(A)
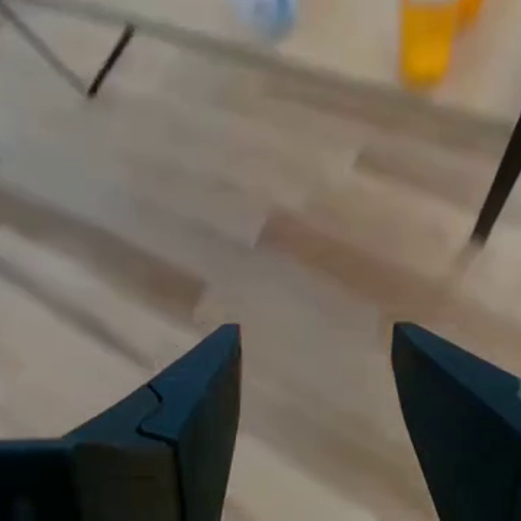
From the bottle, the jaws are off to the left as seen in the photo.
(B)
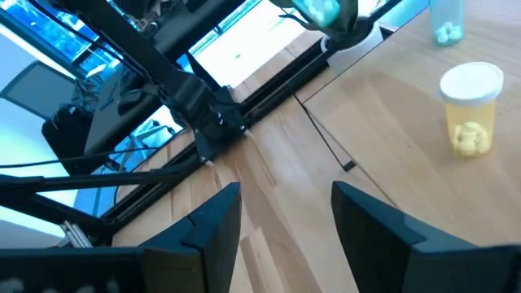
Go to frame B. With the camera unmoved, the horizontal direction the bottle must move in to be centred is left.
